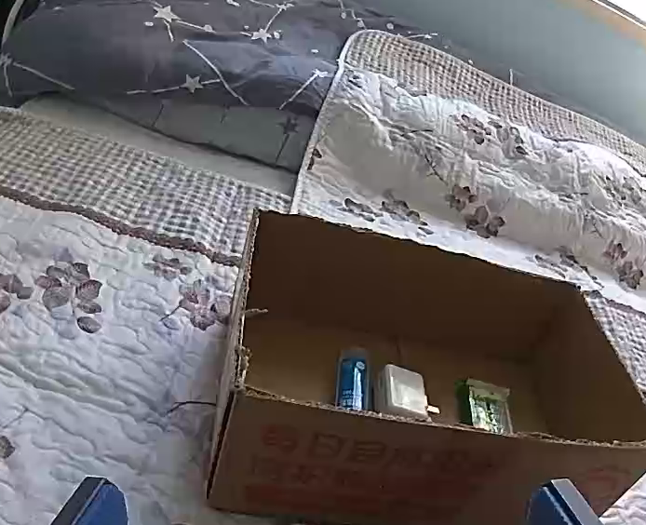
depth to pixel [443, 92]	1.05 m
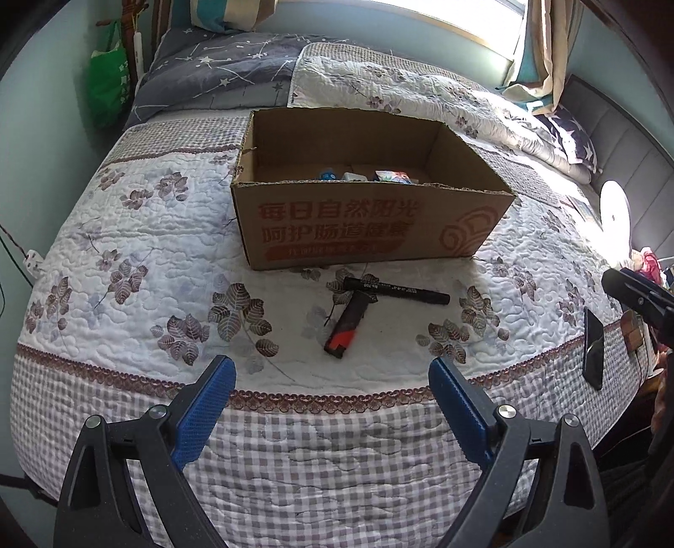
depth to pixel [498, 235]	0.39 m
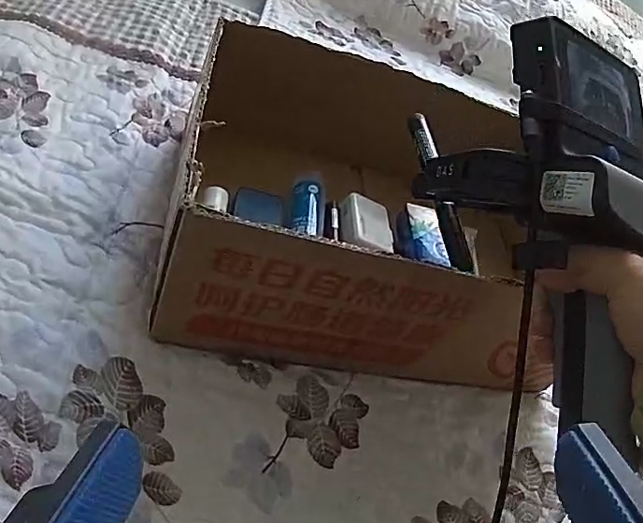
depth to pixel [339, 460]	0.35 m
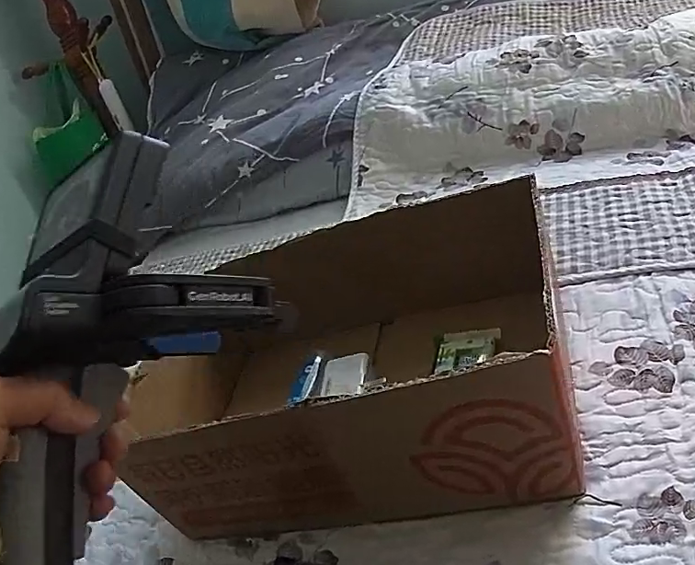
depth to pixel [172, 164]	1.00 m
